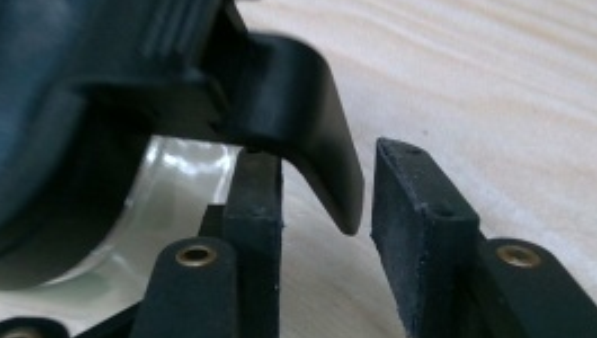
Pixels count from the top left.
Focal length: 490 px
How far from the camera would you say the surface at (x=426, y=271) is?
About 7.5 cm.
Give the depth of the surface at (x=512, y=278) relative to the camera.
About 6.6 cm.
What's the depth of the surface at (x=575, y=237) in this frame?
About 13.1 cm.
